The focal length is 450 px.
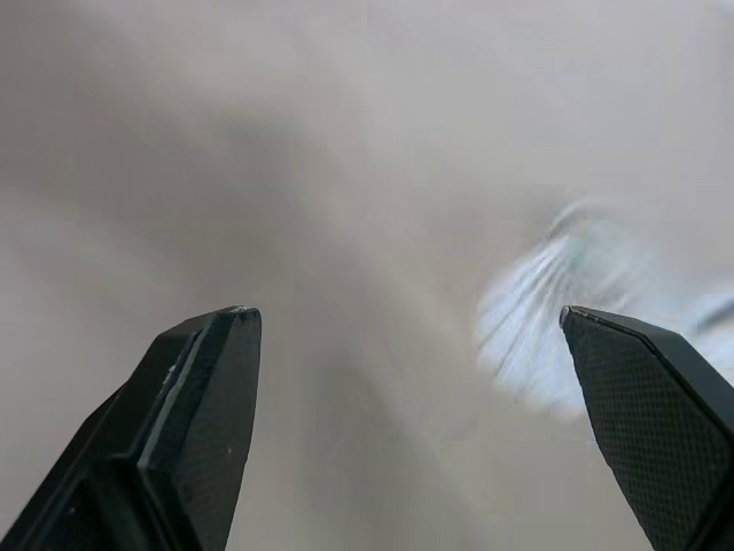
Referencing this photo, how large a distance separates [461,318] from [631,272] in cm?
8.8

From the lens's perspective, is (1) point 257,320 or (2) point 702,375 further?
(1) point 257,320

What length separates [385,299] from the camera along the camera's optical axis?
153 mm

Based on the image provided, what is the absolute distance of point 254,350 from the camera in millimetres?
92

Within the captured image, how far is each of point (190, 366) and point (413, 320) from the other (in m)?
0.095

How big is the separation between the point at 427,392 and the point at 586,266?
9.5cm

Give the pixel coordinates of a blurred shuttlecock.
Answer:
[539, 333]

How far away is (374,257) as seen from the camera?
16.1 centimetres

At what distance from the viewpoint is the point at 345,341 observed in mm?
140

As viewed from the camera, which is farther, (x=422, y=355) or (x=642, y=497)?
(x=422, y=355)

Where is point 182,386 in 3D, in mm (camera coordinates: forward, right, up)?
(63, -26, -15)

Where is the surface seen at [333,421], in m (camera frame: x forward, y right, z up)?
(0.122, -0.010, -0.039)

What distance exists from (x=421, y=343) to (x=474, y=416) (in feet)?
0.091

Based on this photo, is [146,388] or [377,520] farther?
[377,520]

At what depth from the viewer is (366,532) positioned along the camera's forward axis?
0.101 m

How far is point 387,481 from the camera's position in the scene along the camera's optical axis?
0.117 m

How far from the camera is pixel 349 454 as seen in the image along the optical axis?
11.8 centimetres

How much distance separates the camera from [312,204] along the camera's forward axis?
16.5 cm
